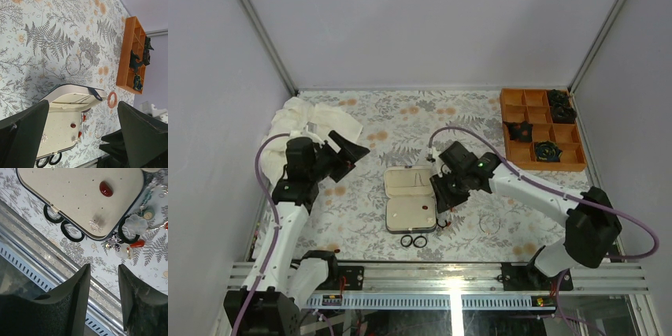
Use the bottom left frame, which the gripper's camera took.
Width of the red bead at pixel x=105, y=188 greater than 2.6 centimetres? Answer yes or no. No
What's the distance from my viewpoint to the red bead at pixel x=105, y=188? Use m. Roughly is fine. 0.18 metres
